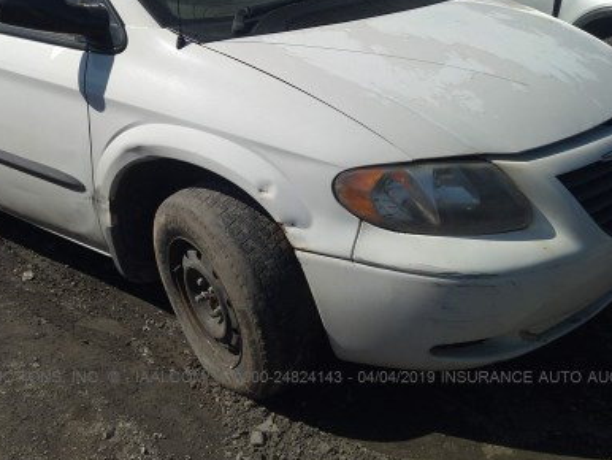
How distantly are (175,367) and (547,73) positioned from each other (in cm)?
164

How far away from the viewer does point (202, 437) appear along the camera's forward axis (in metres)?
2.62

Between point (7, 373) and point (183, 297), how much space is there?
2.43 ft

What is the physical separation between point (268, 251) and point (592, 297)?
0.99 meters

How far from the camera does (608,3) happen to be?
15.6ft

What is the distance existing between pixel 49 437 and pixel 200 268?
0.73 meters

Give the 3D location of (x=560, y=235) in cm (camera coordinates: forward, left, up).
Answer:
(233, -70, -1)

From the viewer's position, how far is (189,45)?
2.56 m

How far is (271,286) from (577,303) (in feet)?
2.99

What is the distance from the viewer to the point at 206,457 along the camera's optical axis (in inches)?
99.9

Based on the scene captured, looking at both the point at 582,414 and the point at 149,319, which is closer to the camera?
the point at 582,414

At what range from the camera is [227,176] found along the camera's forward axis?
2.42 meters

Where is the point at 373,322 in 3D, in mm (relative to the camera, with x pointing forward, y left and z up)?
(2343, -188, -261)

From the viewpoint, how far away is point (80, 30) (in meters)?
2.61

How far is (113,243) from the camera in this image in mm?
2914

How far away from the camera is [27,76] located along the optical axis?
2.88 m

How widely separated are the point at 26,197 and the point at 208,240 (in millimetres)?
1081

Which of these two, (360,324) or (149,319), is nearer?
(360,324)

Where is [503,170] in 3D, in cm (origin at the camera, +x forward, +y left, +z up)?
(229, -54, 17)

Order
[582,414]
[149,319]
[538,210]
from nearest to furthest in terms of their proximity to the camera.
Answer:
[538,210] < [582,414] < [149,319]

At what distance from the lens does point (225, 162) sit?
2399mm

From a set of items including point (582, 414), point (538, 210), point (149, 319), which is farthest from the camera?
point (149, 319)

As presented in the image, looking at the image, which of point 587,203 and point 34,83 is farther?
point 34,83
